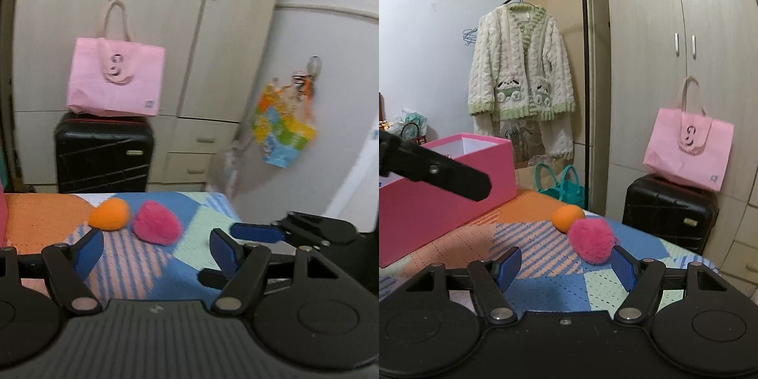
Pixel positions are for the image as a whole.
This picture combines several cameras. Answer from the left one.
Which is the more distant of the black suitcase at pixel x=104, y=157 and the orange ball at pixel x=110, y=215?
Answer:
The black suitcase is more distant.
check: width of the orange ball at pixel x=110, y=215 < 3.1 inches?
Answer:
Yes.
